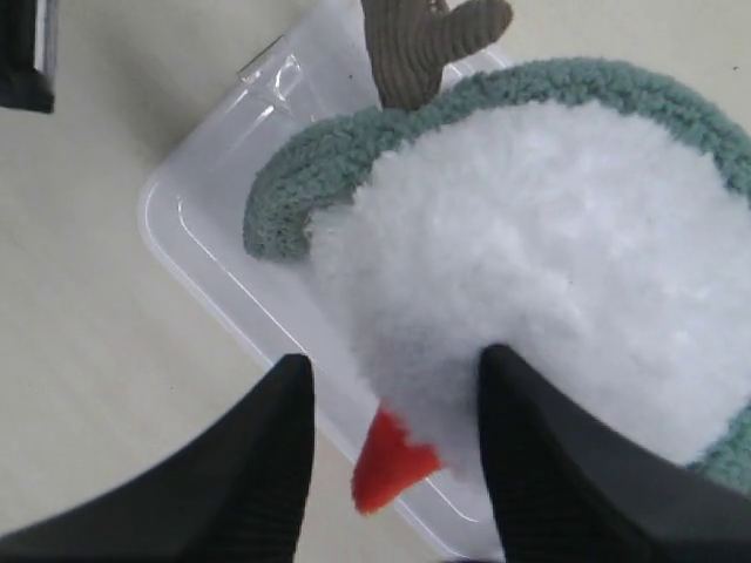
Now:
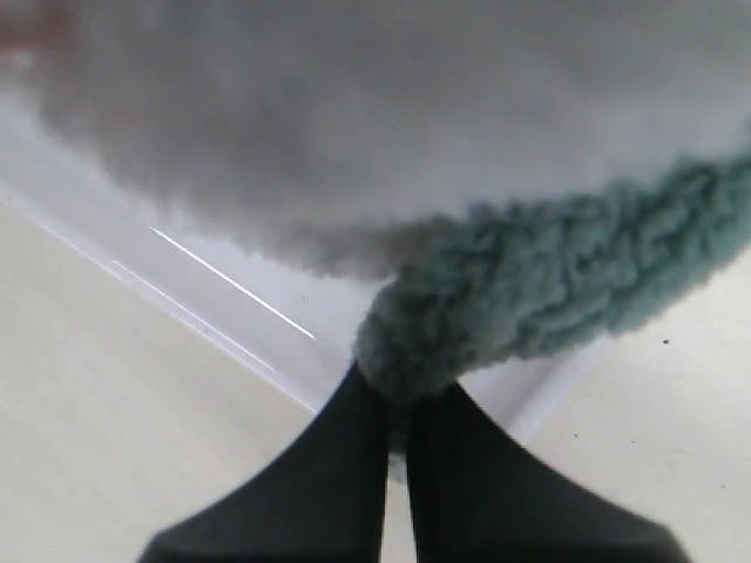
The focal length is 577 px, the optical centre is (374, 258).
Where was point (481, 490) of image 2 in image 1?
on the gripper
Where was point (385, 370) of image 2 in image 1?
on the gripper
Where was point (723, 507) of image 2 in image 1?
out of view
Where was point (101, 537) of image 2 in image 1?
out of view
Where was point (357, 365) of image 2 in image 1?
on the gripper
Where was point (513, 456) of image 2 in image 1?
on the gripper
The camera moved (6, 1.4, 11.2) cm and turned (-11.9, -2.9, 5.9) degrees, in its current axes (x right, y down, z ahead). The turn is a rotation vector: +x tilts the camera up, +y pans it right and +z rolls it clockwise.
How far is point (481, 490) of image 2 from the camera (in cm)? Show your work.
Same point in image 1: it moves with the camera, so can't triangulate
Depth ≈ 6.6 cm
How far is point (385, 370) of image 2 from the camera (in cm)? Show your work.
Same point in image 1: it moves with the camera, so can't triangulate
Depth ≈ 10.4 cm
